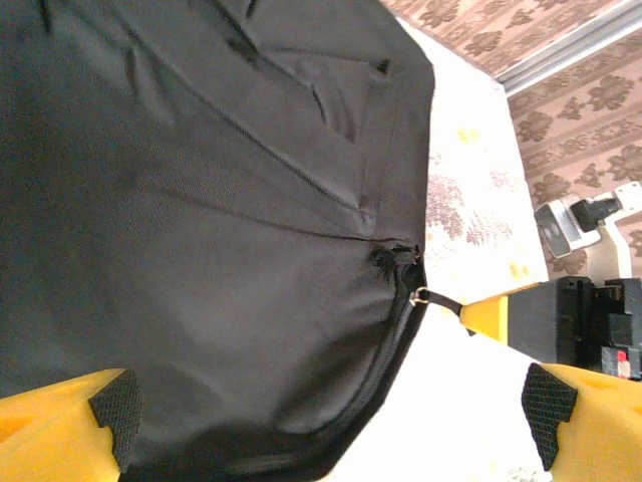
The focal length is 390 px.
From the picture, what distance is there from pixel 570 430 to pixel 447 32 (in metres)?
0.776

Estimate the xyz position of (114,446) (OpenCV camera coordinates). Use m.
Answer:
(-0.046, 0.045, 0.085)

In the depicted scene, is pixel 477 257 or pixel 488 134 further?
pixel 488 134

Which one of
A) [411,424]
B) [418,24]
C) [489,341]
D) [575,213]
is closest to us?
[575,213]

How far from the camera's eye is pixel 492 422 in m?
0.500

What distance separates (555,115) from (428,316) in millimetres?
583

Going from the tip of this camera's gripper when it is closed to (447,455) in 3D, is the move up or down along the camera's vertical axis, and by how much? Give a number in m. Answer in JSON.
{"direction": "down", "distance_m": 0.204}

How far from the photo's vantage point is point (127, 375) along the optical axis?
3.52 inches

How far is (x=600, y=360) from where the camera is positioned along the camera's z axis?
23.7 centimetres

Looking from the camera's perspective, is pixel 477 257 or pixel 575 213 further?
pixel 477 257

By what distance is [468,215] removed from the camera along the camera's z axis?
591 millimetres

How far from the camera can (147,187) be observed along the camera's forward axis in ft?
0.699

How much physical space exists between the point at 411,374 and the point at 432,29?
0.596 meters

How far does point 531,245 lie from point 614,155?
0.225m

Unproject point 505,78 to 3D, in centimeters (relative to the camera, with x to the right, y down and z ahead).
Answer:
(39.4, -35.5, 84.5)

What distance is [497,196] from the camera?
2.195ft

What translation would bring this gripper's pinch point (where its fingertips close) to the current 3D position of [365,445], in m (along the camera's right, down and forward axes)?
(0.037, 0.157, 0.271)

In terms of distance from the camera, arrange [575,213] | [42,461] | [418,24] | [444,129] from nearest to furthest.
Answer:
1. [42,461]
2. [575,213]
3. [444,129]
4. [418,24]

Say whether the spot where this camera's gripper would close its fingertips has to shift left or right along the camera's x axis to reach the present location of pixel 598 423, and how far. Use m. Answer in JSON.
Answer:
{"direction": "right", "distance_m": 0.047}

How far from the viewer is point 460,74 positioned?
2.289 ft

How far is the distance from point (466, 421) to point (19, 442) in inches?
19.58

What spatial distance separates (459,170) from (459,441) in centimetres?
38.2

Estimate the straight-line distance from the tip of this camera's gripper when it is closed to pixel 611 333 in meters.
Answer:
0.223

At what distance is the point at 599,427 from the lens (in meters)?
0.069

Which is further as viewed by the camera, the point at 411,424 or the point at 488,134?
the point at 488,134

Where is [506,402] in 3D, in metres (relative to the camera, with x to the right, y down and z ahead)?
(0.249, 0.220, 0.532)

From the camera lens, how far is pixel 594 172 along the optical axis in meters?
0.728
